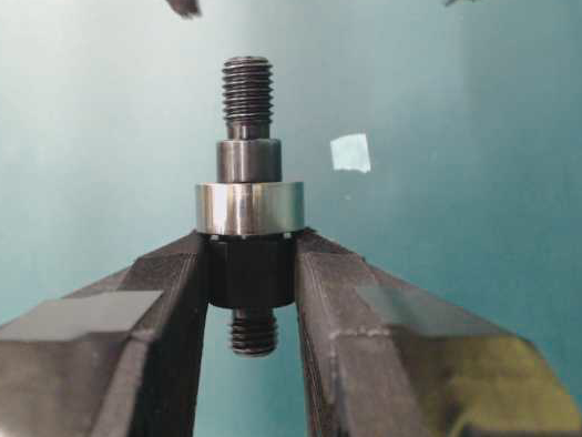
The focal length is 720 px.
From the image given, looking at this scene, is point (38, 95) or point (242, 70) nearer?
point (242, 70)

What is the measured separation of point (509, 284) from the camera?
216 millimetres

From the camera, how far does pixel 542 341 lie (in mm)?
210

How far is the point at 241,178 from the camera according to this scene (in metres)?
0.148

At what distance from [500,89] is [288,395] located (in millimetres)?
118

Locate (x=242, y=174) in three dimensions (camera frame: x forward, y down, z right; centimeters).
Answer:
(14.8, -0.9, -1.0)

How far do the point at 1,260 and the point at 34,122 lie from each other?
0.162 ft

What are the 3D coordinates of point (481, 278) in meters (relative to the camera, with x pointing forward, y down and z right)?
(0.217, 0.018, 0.057)

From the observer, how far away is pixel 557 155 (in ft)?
0.745

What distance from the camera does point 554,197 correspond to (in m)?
0.223

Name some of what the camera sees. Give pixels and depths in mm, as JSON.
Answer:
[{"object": "shaft", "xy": [246, 128], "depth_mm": 150}, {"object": "washer", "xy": [249, 207], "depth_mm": 144}]

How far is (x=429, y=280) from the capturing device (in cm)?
21.8

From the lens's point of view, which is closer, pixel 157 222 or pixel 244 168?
pixel 244 168

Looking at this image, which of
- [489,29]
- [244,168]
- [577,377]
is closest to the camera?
[244,168]

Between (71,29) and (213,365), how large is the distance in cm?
13.2

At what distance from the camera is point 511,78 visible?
0.775ft

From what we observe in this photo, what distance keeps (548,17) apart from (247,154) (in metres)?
0.143

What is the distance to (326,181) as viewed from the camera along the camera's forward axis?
0.231 metres
